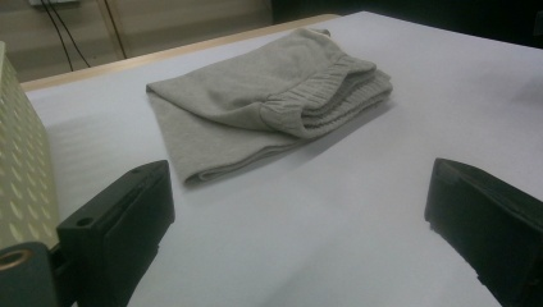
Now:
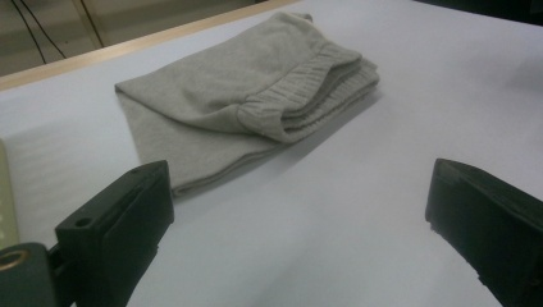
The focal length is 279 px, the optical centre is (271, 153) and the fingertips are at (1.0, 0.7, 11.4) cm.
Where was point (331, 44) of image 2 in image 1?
[347, 55]
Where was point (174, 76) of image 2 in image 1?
[201, 79]
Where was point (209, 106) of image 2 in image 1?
[234, 104]
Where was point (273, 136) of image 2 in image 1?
[293, 131]
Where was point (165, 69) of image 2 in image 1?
[193, 73]
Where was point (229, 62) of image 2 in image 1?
[252, 69]
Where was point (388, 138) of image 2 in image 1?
[400, 141]
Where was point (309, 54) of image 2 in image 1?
[327, 63]
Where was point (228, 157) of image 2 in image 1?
[250, 149]
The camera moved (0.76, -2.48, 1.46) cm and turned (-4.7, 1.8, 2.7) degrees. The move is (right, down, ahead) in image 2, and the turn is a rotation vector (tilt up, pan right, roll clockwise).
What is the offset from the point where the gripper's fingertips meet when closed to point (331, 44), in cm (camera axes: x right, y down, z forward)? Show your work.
In image 1: (347, 55)
Lens distortion: small
Corrected for the turn = (347, 55) rotated by (4.7, -1.8, -2.7) degrees = (335, 26)
Disparity in y = 26 − 44 = -18 px
Pixels from centre = 26 − 153 = -127 px
Depth = (focal length × move down − pixels from centre × move ahead) ÷ disparity = (279 × (-2.48) − (-127) × 1.46) ÷ (-18) = (-691.92 − (-185.42)) ÷ (-18) = -506.5 ÷ (-18) = 28.1 cm
Right of the camera ≈ 6.0 cm
Down from the camera ≈ -11.2 cm
From the fingertips = (right, down, depth) − fingertips = (6.0, -11.2, 28.1) − (1.0, 0.7, 11.4) = (5.0, -11.9, 16.7) cm
Between the fingers? no
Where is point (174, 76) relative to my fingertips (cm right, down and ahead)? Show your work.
In image 1: (201, 79)
Lens distortion: small
Corrected for the turn = (201, 79) rotated by (4.7, -1.8, -2.7) degrees = (186, 57)
Disparity in y = 57 − 76 = -19 px
Pixels from centre = 57 − 153 = -96 px
Depth = (focal length × move down − pixels from centre × move ahead) ÷ disparity = (279 × (-2.48) − (-96) × 1.46) ÷ (-19) = (-691.92 − (-140.16)) ÷ (-19) = -551.76 ÷ (-19) = 29.0 cm
Right of the camera ≈ -10.2 cm
Down from the camera ≈ -8.2 cm
From the fingertips = (right, down, depth) − fingertips = (-10.2, -8.2, 29.0) − (1.0, 0.7, 11.4) = (-11.2, -8.9, 17.6) cm
Between the fingers? no
